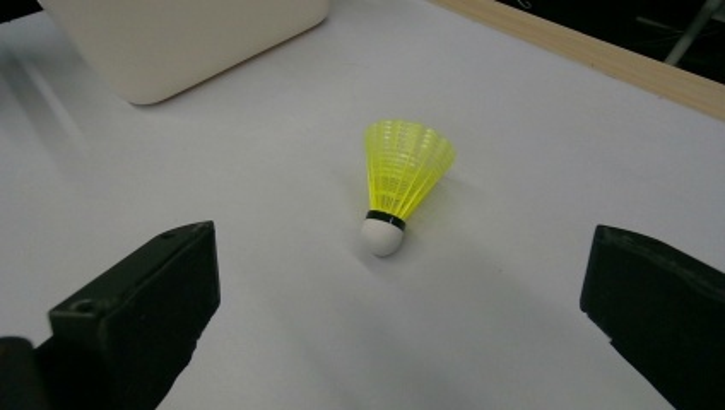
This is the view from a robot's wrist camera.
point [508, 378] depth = 7.7 inches.
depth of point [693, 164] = 11.0 inches.
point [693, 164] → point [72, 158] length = 19.5 inches.
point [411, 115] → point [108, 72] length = 10.0 inches.
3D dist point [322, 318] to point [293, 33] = 12.1 inches.
